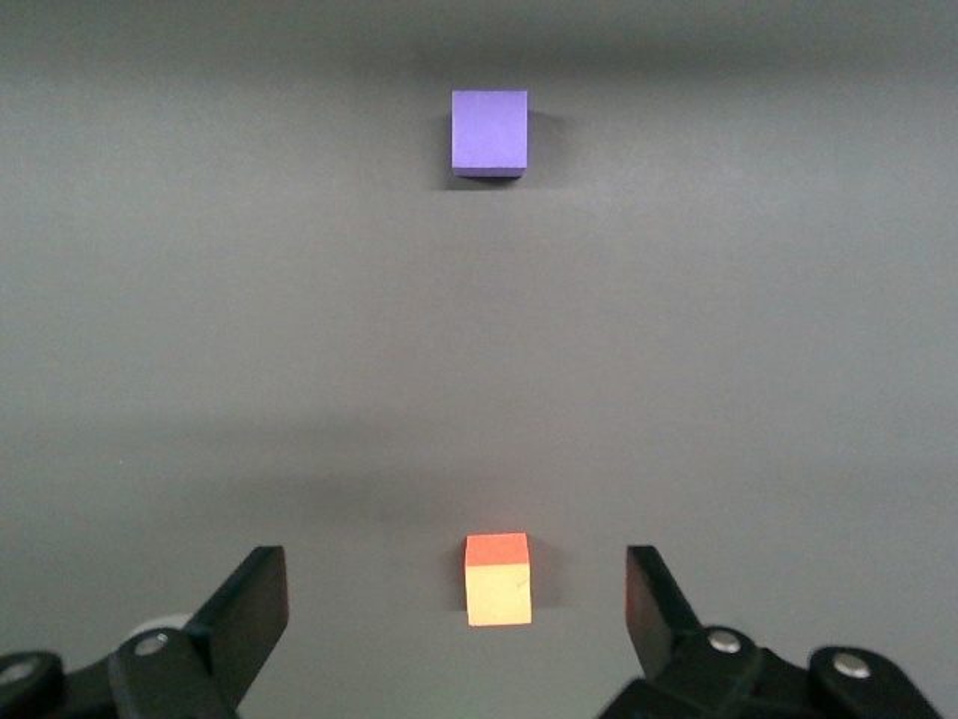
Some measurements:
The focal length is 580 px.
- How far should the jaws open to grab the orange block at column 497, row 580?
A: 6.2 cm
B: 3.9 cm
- A: 6.2 cm
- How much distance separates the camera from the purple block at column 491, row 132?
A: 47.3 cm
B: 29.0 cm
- A: 47.3 cm
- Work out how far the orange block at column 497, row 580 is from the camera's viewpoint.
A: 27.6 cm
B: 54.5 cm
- B: 54.5 cm
